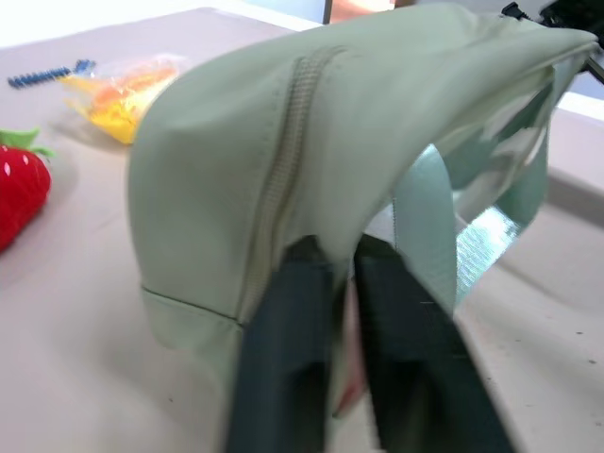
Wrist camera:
### Looking at this photo, what's the depth of the spot at pixel (29, 162)?
approximately 23.8cm

### Is the spot at pixel (394, 144) set back farther from the camera than the pale strap at pixel (426, 218)? Return a boolean.
false

### How far is the spot at pixel (119, 350) from where the picture was taken?
approximately 19.3cm

### Along the viewing direction, how far away is the spot at pixel (134, 390)?
approximately 17.9cm

### Can you tell how much farther the camera is from the spot at pixel (109, 99) than from the spot at pixel (63, 216)?
approximately 5.0cm

### Would you say the spot at pixel (53, 327) sits under 9.2cm away from the camera? Return a boolean.
false

